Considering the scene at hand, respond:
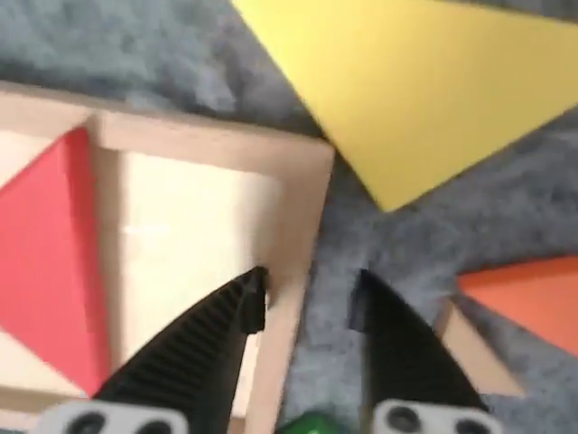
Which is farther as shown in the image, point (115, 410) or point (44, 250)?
point (44, 250)

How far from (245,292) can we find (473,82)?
0.241 feet

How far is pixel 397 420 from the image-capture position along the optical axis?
73 millimetres

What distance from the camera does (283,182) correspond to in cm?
10.7

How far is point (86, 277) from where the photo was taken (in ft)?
0.37

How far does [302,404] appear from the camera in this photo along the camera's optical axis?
0.15 m

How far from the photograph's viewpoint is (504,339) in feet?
0.44

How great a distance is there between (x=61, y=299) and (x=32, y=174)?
38 millimetres

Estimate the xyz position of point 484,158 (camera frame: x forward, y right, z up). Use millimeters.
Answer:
(106, 48, 15)

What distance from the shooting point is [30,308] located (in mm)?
117

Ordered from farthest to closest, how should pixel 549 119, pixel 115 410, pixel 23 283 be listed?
pixel 23 283
pixel 549 119
pixel 115 410

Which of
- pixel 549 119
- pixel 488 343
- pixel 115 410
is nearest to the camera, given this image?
pixel 115 410

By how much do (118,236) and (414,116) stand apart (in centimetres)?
8.6

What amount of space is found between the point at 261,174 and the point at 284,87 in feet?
0.07

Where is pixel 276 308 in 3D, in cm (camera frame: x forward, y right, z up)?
(11.8, -0.6, -2.7)

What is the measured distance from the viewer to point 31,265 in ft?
0.36

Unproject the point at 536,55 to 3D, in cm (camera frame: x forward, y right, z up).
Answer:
(8.6, 5.0, 3.4)

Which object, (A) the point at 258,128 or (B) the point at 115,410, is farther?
(A) the point at 258,128

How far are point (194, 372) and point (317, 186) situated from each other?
0.164 feet

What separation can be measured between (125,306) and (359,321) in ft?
0.24

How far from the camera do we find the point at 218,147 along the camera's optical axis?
0.10 meters

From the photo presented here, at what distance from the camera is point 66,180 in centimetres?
9.7
